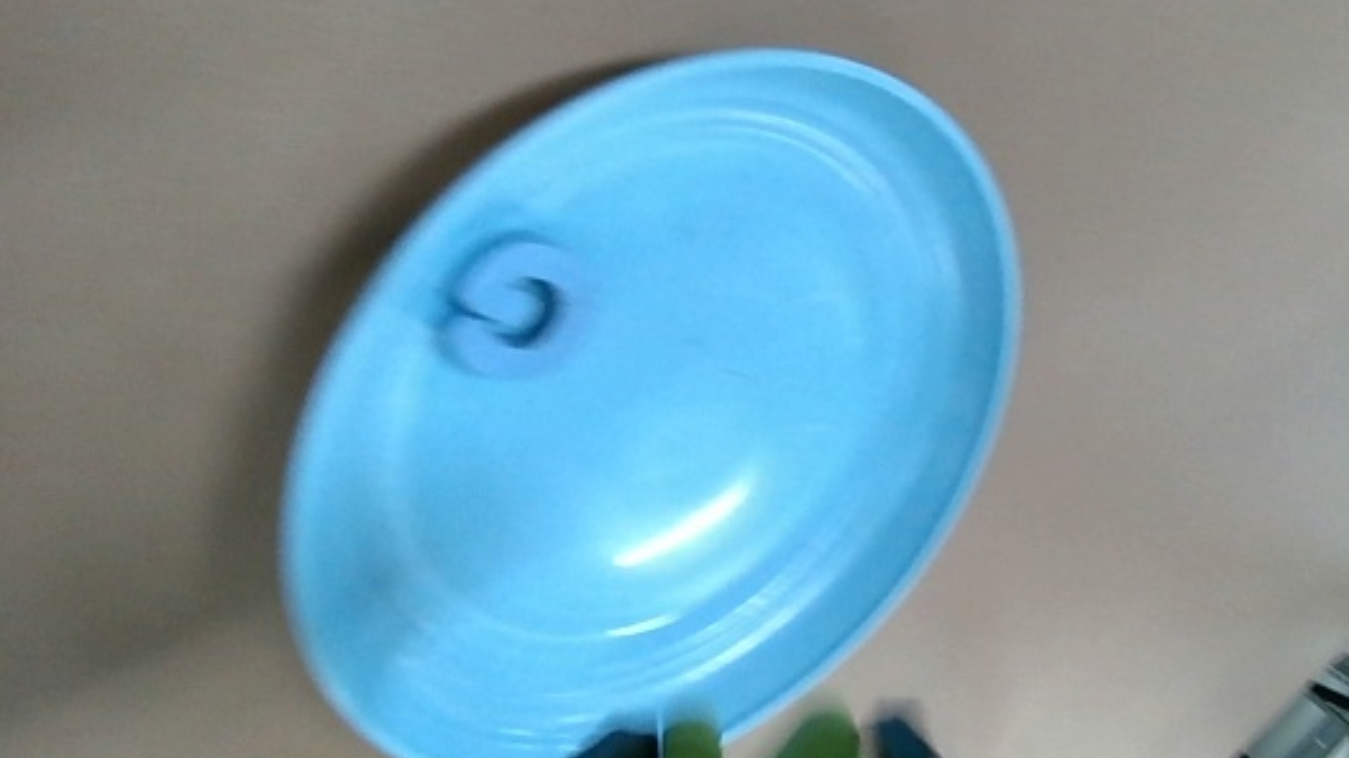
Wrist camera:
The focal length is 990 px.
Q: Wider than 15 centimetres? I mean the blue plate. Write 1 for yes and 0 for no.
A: 1
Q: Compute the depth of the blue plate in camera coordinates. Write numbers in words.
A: Twenty-five centimetres
